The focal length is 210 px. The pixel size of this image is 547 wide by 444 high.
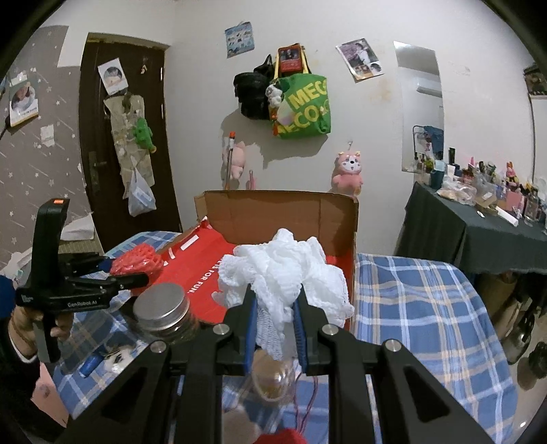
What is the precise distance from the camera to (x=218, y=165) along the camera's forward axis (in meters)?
1.444

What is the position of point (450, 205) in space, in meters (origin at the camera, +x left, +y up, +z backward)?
(-0.746, 0.133, -0.648)

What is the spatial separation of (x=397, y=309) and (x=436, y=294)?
0.099 m

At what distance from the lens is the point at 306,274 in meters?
0.111

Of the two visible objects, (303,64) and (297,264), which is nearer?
(297,264)

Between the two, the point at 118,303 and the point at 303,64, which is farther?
the point at 303,64

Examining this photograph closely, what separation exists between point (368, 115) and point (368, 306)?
1.143 m

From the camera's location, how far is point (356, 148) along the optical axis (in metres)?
1.104

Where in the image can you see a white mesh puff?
(284, 270)

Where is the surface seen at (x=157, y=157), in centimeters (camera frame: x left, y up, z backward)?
(93.9, 64.4, -141.0)

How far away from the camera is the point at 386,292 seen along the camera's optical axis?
32.6 cm

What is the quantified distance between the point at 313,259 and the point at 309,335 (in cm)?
5.8

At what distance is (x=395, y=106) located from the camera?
0.903 metres

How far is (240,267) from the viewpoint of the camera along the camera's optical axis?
0.118 m

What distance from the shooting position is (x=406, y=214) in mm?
1169

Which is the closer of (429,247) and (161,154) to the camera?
(429,247)

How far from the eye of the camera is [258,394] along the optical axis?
193mm

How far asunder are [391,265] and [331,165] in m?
0.958

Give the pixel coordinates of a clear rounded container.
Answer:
(274, 379)
